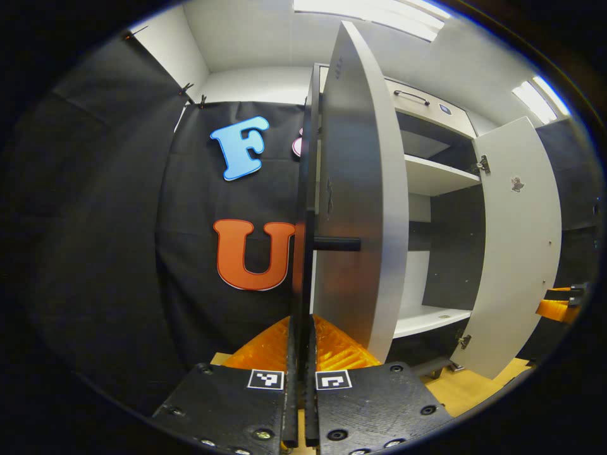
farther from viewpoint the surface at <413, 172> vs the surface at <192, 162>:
the surface at <192, 162>
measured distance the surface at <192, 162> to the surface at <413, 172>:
78.7 cm
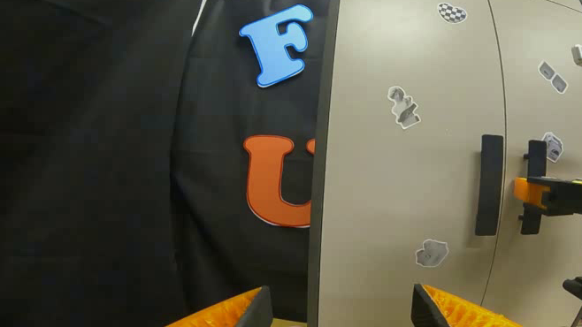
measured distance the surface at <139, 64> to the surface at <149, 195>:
40.5 cm
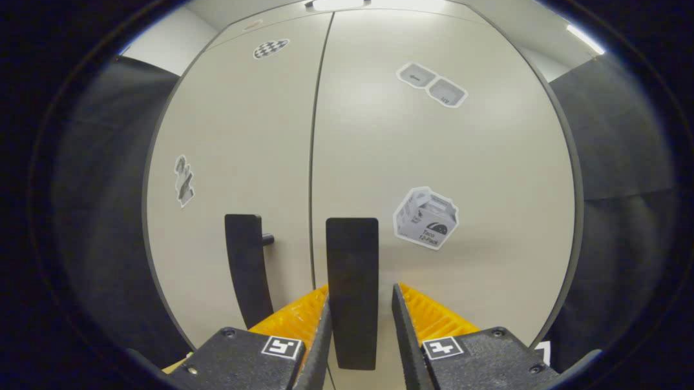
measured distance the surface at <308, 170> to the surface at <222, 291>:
16.1 cm
